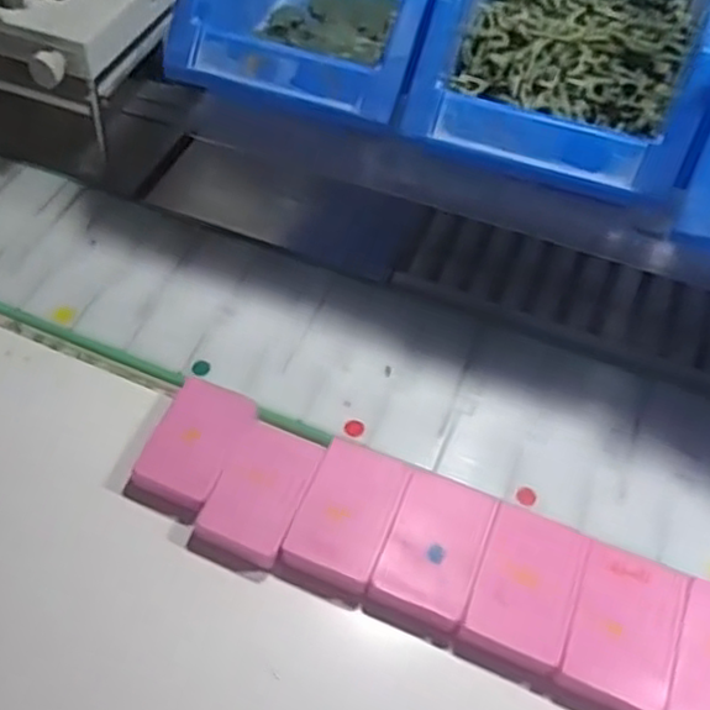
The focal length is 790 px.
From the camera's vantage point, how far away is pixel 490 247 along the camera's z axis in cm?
54.0

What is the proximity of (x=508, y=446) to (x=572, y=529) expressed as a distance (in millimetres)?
59

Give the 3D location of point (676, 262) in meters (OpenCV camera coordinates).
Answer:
(0.146, -0.042, 0.398)

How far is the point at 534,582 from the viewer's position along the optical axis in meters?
0.381

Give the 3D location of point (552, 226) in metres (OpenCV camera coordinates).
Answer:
(0.093, -0.062, 0.411)

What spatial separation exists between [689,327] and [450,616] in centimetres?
25.2

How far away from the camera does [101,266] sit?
0.490 metres

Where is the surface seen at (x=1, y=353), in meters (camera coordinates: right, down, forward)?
(-0.215, 0.000, 0.449)

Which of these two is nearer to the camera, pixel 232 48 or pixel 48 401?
pixel 232 48

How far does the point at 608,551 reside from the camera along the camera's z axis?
1.284 ft

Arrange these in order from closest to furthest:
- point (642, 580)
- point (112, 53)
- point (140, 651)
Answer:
point (642, 580)
point (140, 651)
point (112, 53)

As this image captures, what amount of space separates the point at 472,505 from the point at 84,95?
1.120 ft

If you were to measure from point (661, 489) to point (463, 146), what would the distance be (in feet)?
0.670

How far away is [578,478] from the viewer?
16.98 inches

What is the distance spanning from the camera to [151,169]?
0.546 meters

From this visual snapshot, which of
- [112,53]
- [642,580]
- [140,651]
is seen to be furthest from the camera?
[112,53]

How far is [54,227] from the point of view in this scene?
0.506 m

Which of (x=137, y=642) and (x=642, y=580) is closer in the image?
(x=642, y=580)

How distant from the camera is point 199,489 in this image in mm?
392

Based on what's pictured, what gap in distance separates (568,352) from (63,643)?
33.8 centimetres

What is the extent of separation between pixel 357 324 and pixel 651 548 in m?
0.197

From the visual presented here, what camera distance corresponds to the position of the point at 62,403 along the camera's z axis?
0.443 m

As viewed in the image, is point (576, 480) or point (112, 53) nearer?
point (576, 480)
